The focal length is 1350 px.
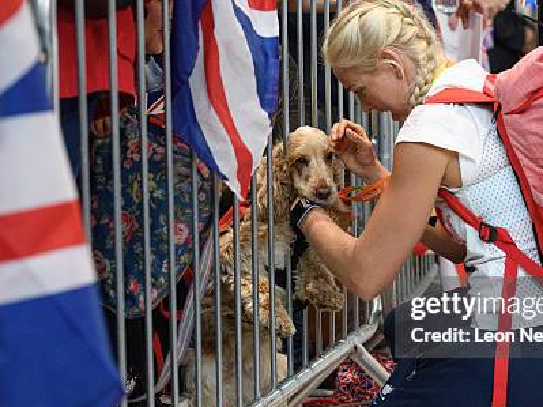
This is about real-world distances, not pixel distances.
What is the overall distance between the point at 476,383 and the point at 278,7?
1.19 metres

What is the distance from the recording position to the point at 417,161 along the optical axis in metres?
3.13

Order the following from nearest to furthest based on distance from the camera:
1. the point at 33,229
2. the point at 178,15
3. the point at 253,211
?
the point at 33,229
the point at 178,15
the point at 253,211

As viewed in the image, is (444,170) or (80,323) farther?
(444,170)

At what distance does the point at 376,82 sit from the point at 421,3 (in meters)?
2.26

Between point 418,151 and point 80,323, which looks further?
point 418,151

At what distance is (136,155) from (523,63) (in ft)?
3.22

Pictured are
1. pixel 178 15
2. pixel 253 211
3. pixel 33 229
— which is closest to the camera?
pixel 33 229

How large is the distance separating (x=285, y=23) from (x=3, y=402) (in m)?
1.80

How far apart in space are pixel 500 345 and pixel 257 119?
0.80m

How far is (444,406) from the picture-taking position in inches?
127

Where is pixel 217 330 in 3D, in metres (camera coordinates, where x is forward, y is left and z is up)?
(3.20, 0.13, -0.30)

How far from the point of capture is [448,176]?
3.22 metres

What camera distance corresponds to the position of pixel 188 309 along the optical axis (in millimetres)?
3125

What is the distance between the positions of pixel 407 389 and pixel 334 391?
3.72ft

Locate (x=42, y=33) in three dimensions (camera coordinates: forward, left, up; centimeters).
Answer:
(223, 37, 28)

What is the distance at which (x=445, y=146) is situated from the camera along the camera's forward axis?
10.3 feet

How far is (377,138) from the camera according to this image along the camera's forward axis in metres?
4.48

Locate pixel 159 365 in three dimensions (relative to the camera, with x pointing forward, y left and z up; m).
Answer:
(3.24, 0.27, -0.39)

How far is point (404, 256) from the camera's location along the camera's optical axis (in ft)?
10.4

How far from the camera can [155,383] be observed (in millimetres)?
3197

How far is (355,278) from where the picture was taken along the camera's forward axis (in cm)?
321

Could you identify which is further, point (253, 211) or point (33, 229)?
point (253, 211)
